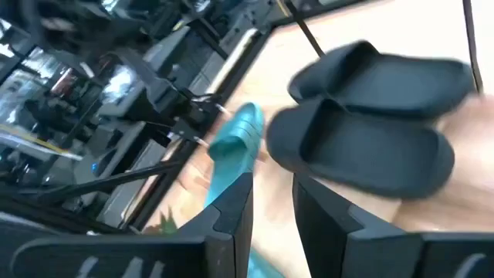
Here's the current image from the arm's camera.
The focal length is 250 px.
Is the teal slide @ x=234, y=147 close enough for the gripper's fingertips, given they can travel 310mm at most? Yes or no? No
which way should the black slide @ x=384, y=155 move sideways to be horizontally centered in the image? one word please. left
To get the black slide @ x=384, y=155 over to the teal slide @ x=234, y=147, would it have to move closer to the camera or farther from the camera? farther
